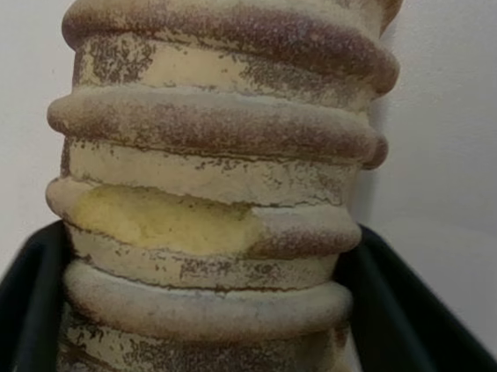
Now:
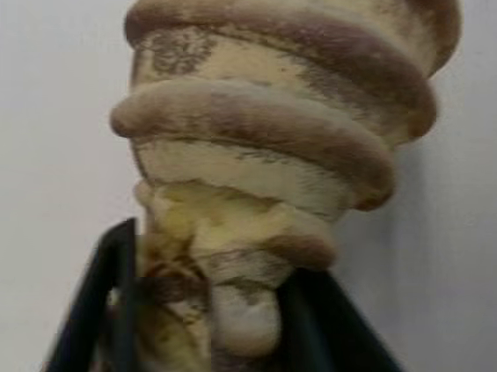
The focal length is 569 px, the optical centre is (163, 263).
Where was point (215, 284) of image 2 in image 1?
moved
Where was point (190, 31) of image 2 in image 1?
moved
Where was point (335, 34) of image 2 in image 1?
moved
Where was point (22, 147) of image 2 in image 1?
out of view
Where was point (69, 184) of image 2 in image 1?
out of view
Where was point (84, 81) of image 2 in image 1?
out of view
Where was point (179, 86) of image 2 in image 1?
moved
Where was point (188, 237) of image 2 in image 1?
moved
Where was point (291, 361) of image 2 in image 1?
on the gripper
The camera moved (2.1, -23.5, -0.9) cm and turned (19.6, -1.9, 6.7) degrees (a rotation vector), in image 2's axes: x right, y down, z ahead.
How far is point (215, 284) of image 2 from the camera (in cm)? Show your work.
In image 1: it moved, so can't triangulate
Depth ≈ 9.4 cm
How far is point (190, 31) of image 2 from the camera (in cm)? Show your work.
In image 1: it moved, so can't triangulate
Depth ≈ 9.2 cm
